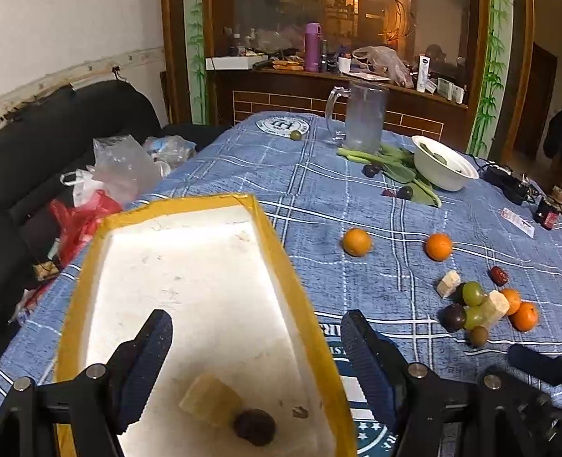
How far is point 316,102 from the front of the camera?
44.30 inches

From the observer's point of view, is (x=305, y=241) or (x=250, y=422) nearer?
(x=250, y=422)

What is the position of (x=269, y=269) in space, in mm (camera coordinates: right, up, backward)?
(-12, -43, -287)

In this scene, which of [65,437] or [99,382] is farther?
[65,437]

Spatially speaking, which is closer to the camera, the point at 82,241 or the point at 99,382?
the point at 99,382

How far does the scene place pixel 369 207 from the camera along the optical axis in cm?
37.3

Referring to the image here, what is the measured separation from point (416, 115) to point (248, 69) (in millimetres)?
746

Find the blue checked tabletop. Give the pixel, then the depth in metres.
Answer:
(349, 187), 0.436 metres

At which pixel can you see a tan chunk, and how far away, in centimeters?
(213, 399), 17.2 centimeters

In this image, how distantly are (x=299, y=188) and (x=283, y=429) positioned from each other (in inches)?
12.74

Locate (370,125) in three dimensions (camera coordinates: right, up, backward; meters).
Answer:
(0.174, 0.199, -0.496)

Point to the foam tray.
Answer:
(213, 214)

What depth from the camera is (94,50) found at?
926mm

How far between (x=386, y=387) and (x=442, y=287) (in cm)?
24.3

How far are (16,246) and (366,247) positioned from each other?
89.3 cm

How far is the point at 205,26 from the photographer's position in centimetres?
104.2

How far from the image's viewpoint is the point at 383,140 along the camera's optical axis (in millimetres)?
614

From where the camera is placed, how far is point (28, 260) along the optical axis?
1.841ft

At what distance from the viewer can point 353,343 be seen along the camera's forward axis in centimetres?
9.7

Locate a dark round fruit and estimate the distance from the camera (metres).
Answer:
[255, 427], 0.150 metres

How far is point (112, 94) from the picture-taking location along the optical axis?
3.092 feet
